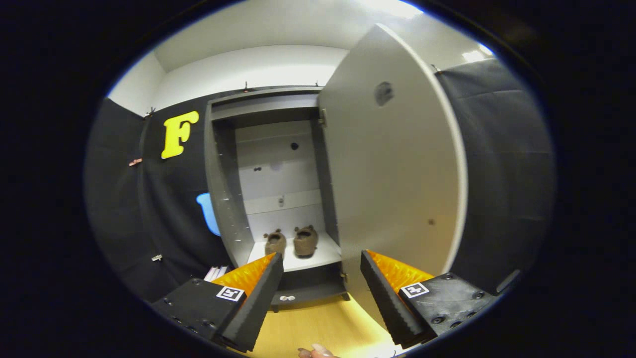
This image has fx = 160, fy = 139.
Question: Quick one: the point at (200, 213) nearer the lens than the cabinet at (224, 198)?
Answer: No

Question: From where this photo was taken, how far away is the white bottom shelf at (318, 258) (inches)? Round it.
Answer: 19 in

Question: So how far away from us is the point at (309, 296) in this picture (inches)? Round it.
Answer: 19 in

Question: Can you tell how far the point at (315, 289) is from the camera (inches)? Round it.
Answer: 21 in

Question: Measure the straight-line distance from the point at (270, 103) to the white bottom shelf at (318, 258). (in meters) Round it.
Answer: 0.57 m

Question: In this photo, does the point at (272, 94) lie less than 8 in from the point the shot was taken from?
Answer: No

